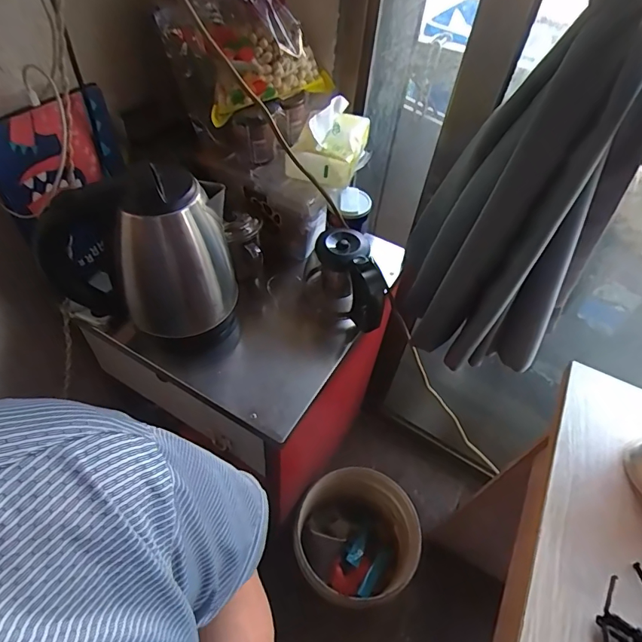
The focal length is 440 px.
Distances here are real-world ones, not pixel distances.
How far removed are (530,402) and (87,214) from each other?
3.892 ft

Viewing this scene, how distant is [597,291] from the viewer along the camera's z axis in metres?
1.071

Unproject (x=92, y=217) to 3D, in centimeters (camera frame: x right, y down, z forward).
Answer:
(-24.2, -11.0, 46.7)

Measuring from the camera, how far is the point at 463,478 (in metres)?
1.253

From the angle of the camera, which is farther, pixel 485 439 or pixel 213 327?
pixel 485 439

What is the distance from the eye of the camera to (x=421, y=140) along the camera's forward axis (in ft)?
3.085

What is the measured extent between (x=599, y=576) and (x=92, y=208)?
625mm

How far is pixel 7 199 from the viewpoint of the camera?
1.699ft

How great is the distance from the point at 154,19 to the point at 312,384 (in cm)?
50.6

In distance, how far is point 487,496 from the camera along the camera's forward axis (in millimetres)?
823

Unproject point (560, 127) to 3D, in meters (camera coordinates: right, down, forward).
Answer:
(0.241, -0.195, 0.444)

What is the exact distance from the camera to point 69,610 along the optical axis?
0.195 metres

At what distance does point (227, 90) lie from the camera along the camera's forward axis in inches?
23.21

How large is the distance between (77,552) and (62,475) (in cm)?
3.4

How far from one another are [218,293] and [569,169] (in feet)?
1.396

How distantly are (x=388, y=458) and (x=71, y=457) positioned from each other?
1.252 meters

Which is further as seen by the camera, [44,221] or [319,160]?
[319,160]

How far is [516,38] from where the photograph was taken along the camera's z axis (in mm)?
534

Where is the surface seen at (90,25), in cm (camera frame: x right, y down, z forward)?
(-28.9, -37.0, 55.3)

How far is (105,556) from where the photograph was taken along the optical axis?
20.6 centimetres

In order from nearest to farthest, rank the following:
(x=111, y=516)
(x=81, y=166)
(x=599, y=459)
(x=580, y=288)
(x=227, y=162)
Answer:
(x=111, y=516) < (x=599, y=459) < (x=81, y=166) < (x=227, y=162) < (x=580, y=288)

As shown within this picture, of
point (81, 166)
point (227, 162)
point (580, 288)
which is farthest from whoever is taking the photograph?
point (580, 288)

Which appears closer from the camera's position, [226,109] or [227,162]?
[226,109]
